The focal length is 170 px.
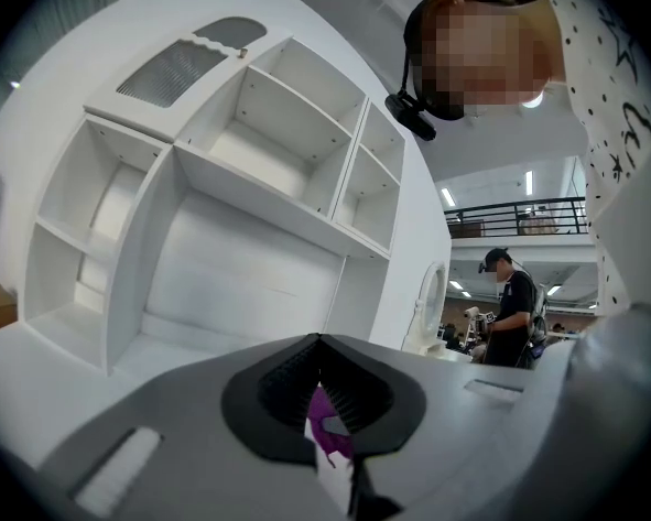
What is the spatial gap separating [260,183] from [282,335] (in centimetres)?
55.6

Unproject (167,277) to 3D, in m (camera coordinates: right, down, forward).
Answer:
(-0.488, 0.056, 0.397)

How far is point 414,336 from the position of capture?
4.040 ft

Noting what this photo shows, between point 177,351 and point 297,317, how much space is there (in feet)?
1.452

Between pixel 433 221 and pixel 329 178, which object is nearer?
pixel 329 178

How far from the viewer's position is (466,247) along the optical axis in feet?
9.916

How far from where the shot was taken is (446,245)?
1.805 m

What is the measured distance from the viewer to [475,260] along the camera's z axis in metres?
2.930

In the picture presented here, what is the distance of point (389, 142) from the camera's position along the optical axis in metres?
0.709

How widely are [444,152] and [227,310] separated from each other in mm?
5624

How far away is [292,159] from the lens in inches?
23.62

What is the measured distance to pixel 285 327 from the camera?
2.069 feet

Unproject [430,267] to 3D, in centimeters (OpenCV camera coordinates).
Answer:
(97.7, 6.7, 141.7)

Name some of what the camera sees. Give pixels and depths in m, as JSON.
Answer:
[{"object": "white shelf", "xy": [242, 173], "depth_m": 0.297}]

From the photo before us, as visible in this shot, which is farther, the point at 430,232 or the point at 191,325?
the point at 430,232

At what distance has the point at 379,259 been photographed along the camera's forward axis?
61.3 centimetres

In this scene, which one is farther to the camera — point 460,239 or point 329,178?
point 460,239

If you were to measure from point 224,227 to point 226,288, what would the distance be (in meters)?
0.204
